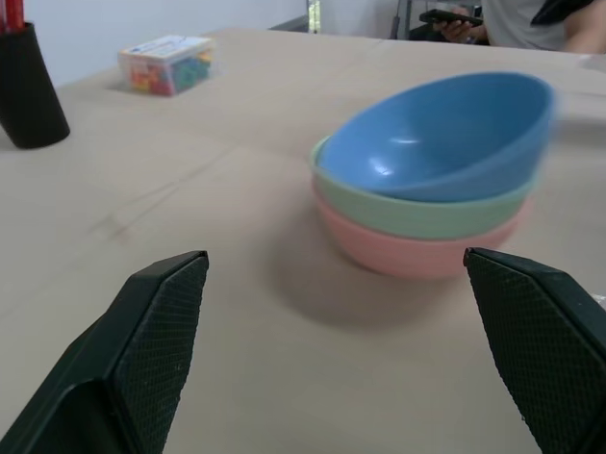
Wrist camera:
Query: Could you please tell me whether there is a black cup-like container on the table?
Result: Yes, there is.
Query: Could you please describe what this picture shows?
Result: A stack of blue, green and pink bowls sits on a light-colored table between two dark gripper fingers, with a black cup, a small box of colorful items and a partly visible person in the background.
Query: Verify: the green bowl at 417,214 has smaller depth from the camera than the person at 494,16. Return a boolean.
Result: True
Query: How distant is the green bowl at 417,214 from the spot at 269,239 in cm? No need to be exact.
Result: 12 cm.
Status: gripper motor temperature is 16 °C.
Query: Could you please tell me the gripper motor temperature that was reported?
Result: 16 °C
